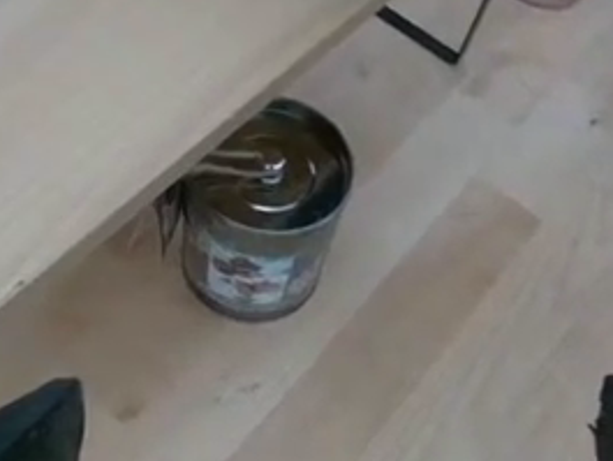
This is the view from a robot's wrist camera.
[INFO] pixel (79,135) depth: 258 mm
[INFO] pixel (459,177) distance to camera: 462 mm
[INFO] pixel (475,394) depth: 389 mm
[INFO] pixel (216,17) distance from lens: 296 mm
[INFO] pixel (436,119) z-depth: 483 mm
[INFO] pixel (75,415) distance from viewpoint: 101 mm
